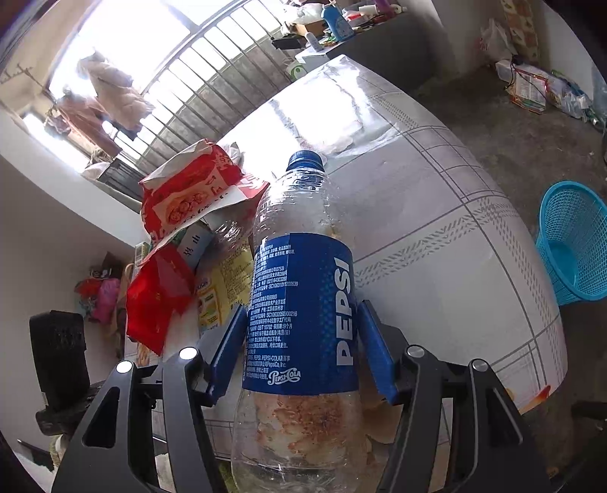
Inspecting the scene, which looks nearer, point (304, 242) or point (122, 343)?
point (304, 242)

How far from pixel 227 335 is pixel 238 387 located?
0.350 ft

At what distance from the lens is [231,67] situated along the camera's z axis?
5.307ft

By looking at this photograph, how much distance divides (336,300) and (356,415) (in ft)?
0.176

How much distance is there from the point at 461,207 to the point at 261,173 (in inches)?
9.37

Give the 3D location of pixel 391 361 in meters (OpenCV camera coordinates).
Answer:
(0.032, 0.039, 0.071)

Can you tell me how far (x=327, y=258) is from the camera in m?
0.109

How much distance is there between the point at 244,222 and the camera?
9.19 inches

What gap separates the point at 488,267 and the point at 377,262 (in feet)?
0.242

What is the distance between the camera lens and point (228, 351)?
0.085m

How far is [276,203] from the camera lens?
5.27 inches

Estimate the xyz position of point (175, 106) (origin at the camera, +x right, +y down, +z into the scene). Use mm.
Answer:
(-1250, -1428, 1738)

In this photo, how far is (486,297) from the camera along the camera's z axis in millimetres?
97

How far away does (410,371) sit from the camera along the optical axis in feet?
0.220

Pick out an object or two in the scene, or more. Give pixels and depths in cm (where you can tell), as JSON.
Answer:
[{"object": "empty Pepsi bottle", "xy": [303, 310], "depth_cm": 9.4}, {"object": "blue plastic basket", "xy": [572, 242]}]

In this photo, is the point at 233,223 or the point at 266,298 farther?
the point at 233,223

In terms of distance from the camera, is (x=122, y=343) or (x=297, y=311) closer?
(x=297, y=311)

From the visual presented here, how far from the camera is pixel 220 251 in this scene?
0.232m
